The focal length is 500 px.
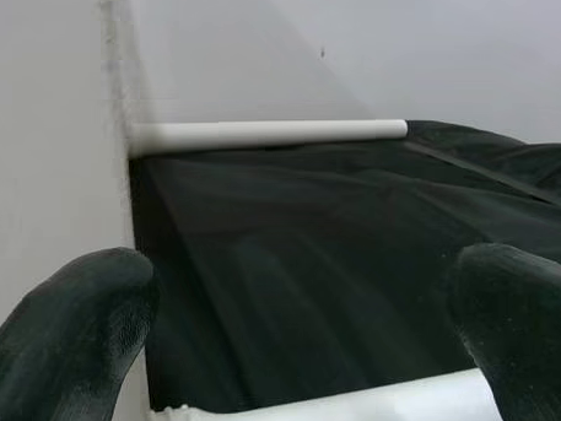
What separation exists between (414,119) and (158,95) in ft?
1.204

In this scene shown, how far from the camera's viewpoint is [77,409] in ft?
0.210

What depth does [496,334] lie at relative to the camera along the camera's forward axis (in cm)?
8.6

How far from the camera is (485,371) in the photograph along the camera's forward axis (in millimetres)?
91

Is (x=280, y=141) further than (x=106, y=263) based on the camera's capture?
Yes

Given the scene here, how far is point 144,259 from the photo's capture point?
9.5 cm

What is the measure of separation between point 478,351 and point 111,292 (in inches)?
2.61

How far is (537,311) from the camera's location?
2.95 inches

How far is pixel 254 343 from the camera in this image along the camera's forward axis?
0.247 meters

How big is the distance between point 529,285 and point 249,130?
560 millimetres

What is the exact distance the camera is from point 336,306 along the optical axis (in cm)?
27.8

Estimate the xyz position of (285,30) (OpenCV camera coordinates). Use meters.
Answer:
(0.006, -0.225, 0.642)

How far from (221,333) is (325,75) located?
49.6 cm

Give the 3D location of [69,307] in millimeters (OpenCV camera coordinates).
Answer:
(-29, 13, 68)

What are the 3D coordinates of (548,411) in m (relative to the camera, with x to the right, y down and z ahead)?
(0.039, 0.029, 0.073)

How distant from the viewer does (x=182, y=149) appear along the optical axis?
592 millimetres

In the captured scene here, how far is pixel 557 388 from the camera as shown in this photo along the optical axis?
7.1 cm

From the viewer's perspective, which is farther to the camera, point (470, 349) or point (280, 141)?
point (280, 141)

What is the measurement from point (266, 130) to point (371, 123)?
136 millimetres

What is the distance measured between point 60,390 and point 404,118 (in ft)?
2.382
